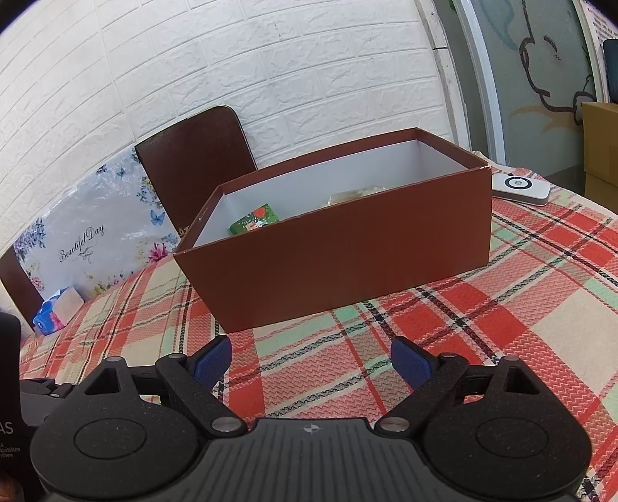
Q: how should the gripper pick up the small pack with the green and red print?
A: Reach in from above, pinch gently
Q: Could you check if the point at (437, 102) is closer to the camera than 1300 millimetres?
A: Yes.
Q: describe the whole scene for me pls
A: A brown open-top box with a white interior sits on a table covered with a red, green and cream plaid cloth, with a few small packs inside it. Black gripper fingers with blue pads reach in from the bottom edge. Behind the table are a white brick-patterned wall, dark chair backs and a frosted glass panel with a drawing on it.
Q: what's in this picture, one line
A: A wrist or hand-held camera view of a two-fingered gripper facing an open brown box on a plaid-covered table.
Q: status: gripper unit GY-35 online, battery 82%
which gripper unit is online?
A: Gripper unit GY-35 is online.
